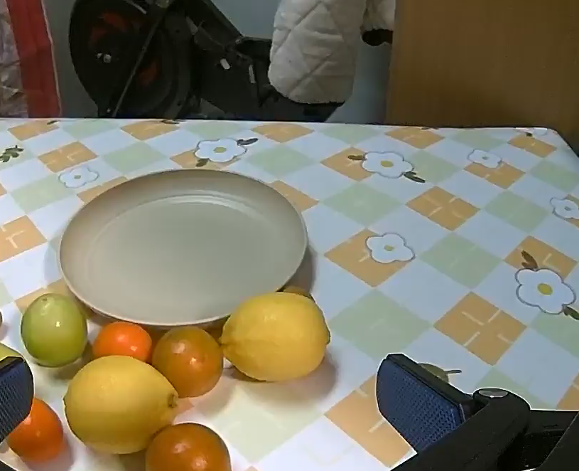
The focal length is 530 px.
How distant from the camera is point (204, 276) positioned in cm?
40.4

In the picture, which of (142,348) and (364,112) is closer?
(142,348)

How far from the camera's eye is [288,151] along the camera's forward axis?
575mm

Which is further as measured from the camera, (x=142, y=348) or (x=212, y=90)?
(x=212, y=90)

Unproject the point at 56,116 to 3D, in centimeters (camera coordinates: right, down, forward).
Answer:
(-60.1, -31.5, 126.6)

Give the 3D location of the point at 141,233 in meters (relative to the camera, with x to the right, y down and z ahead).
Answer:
(-0.125, -0.002, 0.439)

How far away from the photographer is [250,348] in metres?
0.309

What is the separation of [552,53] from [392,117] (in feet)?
0.909

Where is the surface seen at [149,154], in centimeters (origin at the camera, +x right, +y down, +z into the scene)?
(-15.3, -8.9, 56.5)

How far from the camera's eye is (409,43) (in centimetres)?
72.4

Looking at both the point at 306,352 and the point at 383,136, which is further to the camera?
the point at 383,136

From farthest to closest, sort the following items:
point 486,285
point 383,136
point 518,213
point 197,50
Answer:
point 197,50, point 383,136, point 518,213, point 486,285

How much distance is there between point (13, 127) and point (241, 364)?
50.0cm

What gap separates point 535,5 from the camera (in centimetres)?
60.3

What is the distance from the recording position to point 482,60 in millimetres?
683

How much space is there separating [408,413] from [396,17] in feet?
2.346

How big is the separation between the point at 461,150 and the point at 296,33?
0.450 meters

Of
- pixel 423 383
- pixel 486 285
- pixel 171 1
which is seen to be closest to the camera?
pixel 423 383

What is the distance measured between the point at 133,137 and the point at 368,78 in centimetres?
82.4

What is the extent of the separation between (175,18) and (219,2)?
288 mm

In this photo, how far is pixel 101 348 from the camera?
315mm

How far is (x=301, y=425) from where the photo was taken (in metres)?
0.309

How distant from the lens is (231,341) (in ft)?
1.036
